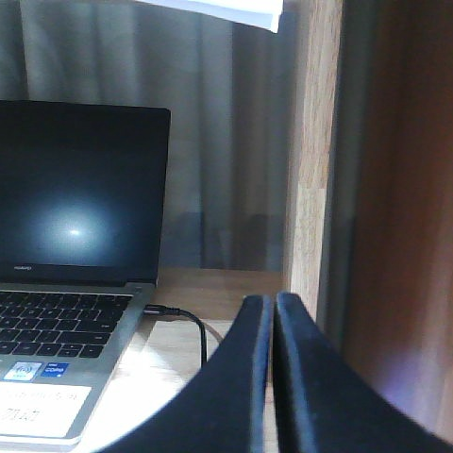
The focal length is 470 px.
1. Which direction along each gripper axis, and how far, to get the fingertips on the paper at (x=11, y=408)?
192 millimetres to the left; 191 millimetres down; 175 millimetres forward
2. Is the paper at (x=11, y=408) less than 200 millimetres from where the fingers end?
no
